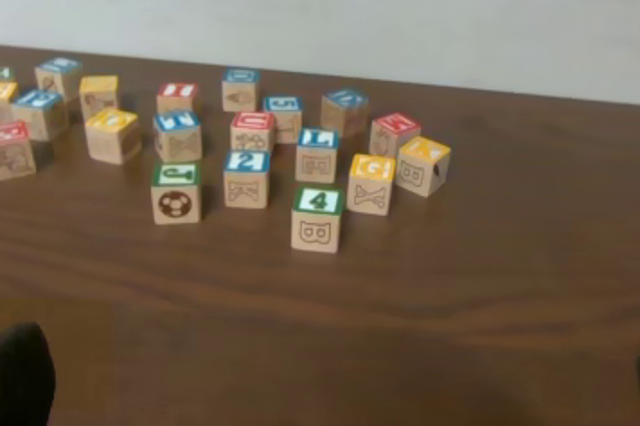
(1) In a photo editor, should I drag the cube at column 423, row 155 left or right to bring it horizontally closer to the green block at column 315, row 198?
Solution: Left
(2) From the camera's view, to catch the cube at column 423, row 155 before it topples sideways into the green block at column 315, row 198, put the support on its right or left side?
Solution: Left
